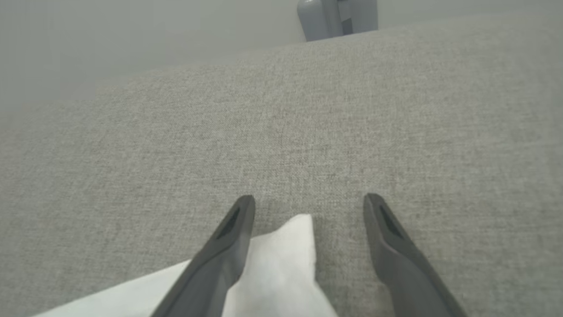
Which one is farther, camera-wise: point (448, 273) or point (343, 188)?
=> point (343, 188)
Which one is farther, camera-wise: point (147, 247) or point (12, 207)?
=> point (12, 207)
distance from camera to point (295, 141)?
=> 141mm
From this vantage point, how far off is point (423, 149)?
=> 120mm
